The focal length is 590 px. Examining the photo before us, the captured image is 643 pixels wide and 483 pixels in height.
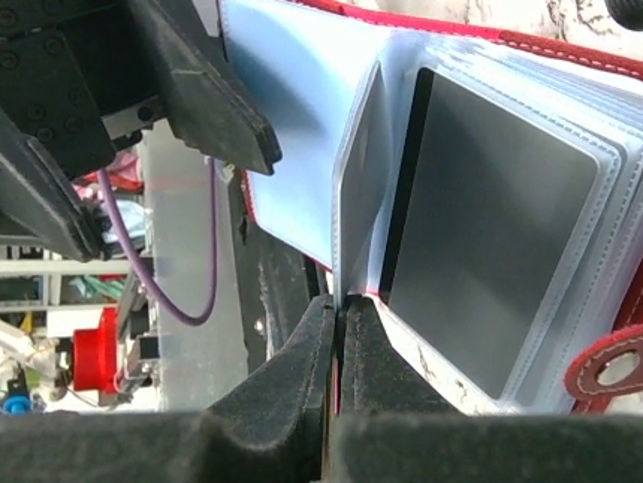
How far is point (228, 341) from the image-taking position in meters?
0.508

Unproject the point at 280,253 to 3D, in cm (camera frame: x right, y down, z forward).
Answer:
(-2.7, 0.8, 39.9)

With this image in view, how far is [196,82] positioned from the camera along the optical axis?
0.598ft

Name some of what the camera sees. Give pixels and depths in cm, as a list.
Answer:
- thin sleeve leaf (365, 189): 13.5 cm

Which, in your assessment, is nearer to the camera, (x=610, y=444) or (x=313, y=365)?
(x=610, y=444)

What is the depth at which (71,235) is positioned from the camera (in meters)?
0.144

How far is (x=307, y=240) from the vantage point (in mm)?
205

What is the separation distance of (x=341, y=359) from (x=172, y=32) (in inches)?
4.87

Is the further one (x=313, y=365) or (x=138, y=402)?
(x=138, y=402)

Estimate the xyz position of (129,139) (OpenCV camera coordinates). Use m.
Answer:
(-0.073, -0.039, 0.229)

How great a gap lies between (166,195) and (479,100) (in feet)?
2.304

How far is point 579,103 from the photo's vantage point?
4.62 inches

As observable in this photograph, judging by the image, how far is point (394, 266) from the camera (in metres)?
0.162

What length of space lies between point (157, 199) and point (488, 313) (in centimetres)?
76.7

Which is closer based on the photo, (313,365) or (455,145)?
(313,365)

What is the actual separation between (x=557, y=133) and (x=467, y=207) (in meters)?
0.029

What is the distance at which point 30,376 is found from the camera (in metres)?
1.036

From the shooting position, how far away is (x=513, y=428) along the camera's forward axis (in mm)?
32
